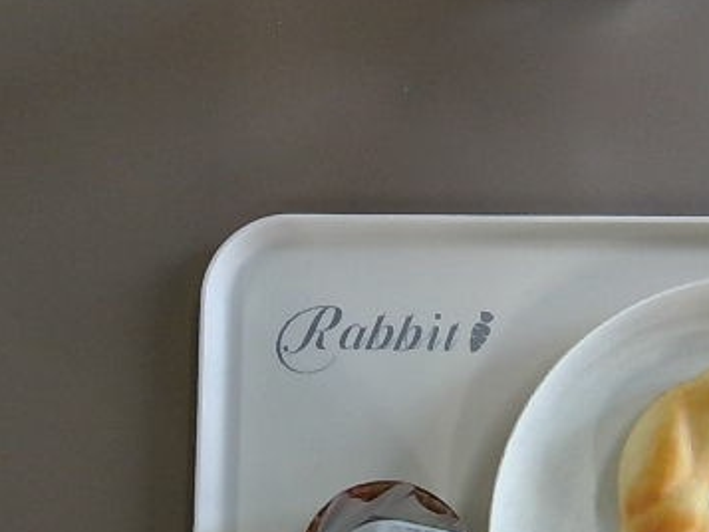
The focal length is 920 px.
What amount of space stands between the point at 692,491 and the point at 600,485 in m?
0.04

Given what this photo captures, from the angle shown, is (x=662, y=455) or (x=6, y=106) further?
(x=6, y=106)

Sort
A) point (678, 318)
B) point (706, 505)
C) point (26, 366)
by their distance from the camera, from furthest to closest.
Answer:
point (26, 366) > point (678, 318) > point (706, 505)

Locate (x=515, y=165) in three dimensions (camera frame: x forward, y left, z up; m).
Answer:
(0.380, -0.066, 0.041)

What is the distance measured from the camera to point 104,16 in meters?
0.40

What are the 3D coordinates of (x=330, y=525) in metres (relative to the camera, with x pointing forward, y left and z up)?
(0.295, 0.008, -0.085)

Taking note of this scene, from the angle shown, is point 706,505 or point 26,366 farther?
point 26,366

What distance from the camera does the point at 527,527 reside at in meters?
0.35

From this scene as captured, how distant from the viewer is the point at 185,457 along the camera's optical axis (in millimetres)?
368

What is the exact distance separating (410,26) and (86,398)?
0.669ft

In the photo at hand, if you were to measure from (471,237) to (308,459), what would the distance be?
4.39 inches

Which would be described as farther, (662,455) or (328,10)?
(328,10)

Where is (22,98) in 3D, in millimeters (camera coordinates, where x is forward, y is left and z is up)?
(395, 140, 71)

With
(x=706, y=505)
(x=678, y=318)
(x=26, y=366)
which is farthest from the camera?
(x=26, y=366)

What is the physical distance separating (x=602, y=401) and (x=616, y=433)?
0.01 m

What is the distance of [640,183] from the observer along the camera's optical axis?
0.38m

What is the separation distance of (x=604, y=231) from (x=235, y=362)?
158 millimetres

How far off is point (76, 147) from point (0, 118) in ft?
0.12

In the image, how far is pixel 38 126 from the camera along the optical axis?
0.39m

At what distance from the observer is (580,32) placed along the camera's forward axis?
38.7cm

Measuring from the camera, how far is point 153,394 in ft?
1.22

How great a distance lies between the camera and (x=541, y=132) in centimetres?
38.2

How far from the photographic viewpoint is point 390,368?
36.9 cm
